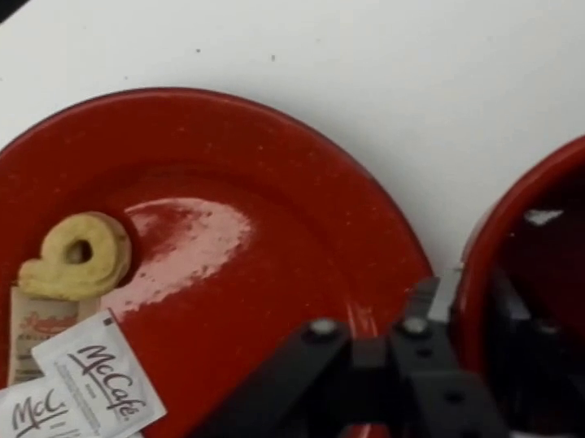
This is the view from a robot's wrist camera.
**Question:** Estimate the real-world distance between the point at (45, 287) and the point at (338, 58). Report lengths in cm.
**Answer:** Close to 18.1 cm.

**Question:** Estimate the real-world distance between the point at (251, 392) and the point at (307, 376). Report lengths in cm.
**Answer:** Close to 1.1 cm.

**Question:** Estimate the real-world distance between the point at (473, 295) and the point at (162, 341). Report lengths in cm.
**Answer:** Close to 20.8 cm.

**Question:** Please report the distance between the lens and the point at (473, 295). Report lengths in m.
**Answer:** Estimated at 0.145 m.

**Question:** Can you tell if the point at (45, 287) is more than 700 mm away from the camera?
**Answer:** No.

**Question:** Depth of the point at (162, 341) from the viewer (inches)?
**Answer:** I'd say 12.4 in.

